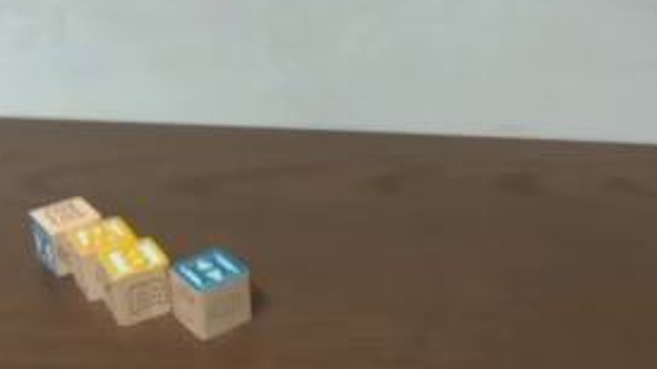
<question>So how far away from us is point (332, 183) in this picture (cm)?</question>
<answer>Its depth is about 53 cm.</answer>
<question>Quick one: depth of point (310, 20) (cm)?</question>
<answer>It's roughly 57 cm from the lens.</answer>
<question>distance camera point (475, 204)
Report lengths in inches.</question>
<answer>It's roughly 20 in from the lens.</answer>
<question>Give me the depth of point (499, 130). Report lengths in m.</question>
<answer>Looks like 0.60 m.</answer>
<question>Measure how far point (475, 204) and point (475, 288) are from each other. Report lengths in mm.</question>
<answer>About 99 mm apart.</answer>
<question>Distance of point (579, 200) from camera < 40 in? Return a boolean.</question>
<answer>true</answer>
